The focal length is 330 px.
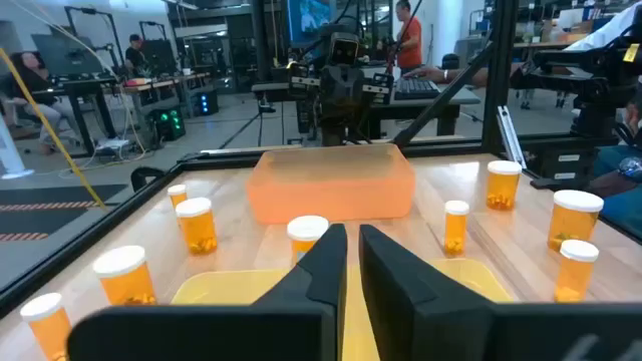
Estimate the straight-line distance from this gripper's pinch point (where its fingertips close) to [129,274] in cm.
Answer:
28.1

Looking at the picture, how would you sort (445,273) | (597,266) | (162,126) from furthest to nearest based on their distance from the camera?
(162,126) > (597,266) > (445,273)

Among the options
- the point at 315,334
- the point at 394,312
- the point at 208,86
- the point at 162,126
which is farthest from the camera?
the point at 208,86

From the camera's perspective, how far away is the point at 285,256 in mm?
412

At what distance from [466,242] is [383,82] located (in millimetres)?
303

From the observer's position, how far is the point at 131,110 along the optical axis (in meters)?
4.25

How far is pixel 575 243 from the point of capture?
0.29m

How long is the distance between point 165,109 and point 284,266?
4.78 meters

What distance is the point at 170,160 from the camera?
3.74 m

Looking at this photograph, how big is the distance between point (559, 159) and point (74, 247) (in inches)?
36.83

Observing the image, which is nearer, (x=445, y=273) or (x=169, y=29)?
(x=445, y=273)

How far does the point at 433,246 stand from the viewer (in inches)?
16.19

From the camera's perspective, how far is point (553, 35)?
389.3cm

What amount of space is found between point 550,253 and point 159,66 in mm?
5158

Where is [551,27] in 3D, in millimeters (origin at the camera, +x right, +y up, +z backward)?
(2750, 1892, -3886)

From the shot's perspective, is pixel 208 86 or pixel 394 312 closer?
pixel 394 312

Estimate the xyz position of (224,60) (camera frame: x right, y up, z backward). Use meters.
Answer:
(-1.521, 1.880, -4.936)

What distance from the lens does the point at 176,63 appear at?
15.553 ft

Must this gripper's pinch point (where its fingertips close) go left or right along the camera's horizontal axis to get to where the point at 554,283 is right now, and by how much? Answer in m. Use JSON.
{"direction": "right", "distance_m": 0.228}

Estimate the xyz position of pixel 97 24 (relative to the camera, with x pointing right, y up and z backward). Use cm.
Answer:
(-279.7, 197.2, -397.5)

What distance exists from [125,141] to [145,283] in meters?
4.38

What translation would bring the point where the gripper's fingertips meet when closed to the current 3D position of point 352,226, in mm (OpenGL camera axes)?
(31, -42, -362)

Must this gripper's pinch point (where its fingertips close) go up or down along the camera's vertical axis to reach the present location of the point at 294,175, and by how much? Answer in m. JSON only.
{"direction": "up", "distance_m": 0.031}

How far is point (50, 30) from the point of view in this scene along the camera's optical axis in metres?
3.55

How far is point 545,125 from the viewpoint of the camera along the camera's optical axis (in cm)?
388.6

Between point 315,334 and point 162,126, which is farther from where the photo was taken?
point 162,126

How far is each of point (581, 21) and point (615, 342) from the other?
497.2 cm
